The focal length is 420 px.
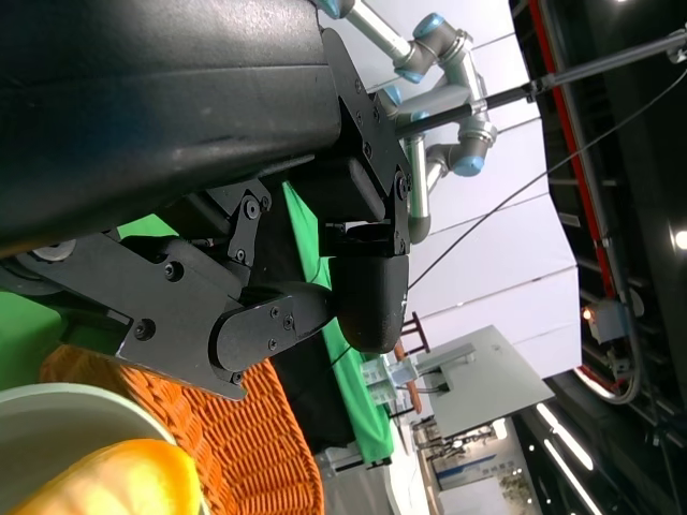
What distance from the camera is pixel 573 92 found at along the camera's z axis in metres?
3.803

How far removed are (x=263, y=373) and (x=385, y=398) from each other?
627mm

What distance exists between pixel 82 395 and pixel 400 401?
99.9 centimetres

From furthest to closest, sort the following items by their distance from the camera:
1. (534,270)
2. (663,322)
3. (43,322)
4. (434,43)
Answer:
(663,322) → (534,270) → (434,43) → (43,322)

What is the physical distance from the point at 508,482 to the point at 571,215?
3215mm

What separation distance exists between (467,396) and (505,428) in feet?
13.580

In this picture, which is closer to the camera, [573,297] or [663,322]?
[573,297]

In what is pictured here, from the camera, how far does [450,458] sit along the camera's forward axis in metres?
4.999

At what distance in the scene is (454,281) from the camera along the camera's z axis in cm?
214.4

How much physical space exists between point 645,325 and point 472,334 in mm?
3149

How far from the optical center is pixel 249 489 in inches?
16.72

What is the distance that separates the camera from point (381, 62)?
1.850 meters

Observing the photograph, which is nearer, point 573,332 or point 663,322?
point 573,332

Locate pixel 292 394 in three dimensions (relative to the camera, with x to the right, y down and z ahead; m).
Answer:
(-0.129, 0.303, 0.938)

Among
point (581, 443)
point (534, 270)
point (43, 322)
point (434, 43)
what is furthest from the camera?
point (581, 443)

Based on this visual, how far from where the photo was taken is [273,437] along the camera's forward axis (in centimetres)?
43.5

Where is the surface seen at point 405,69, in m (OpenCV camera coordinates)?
(0.209, -0.724, 1.598)

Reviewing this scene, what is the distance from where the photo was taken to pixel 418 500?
4.161 feet

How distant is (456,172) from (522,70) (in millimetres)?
627

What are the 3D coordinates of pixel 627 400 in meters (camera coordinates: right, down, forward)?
(2.782, 1.427, 4.171)

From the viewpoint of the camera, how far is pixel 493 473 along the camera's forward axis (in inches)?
195.25

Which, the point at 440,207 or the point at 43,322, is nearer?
the point at 43,322

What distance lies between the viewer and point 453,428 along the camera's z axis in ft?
4.219
